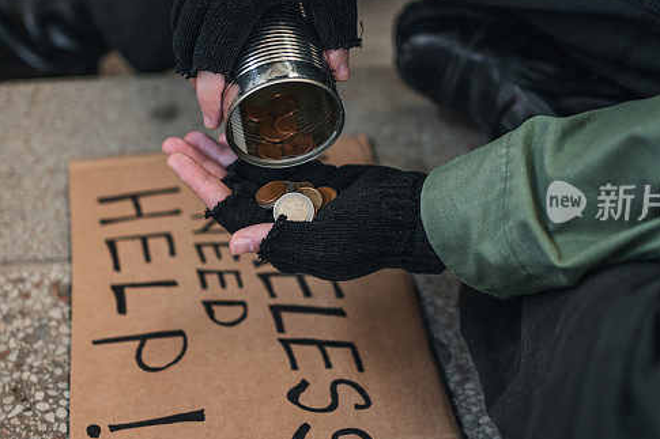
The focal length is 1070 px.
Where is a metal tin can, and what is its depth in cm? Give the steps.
Position in the image: (282, 93)
Edges: (279, 166), (285, 3)
Size in the image = sqrt((285 - 279)^2 + (166 - 3)^2) = 163 px
Actual size ≈ 11.1 cm
Distance = focal length * actual size / size in the image = 1070 * 11.1 / 163 = 72.9 cm
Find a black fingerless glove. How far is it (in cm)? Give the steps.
Position in the image: (340, 222)
Edges: (218, 205), (427, 238)
Size in the image = sqrt((427 - 218)^2 + (238 - 205)^2) = 212 px
Actual size ≈ 14.0 cm
Distance = focal length * actual size / size in the image = 1070 * 14.0 / 212 = 70.7 cm
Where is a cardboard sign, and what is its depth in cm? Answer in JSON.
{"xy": [236, 366], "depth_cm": 79.4}
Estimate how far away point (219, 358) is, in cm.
79.9
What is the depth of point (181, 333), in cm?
81.8
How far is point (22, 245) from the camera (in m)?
0.900
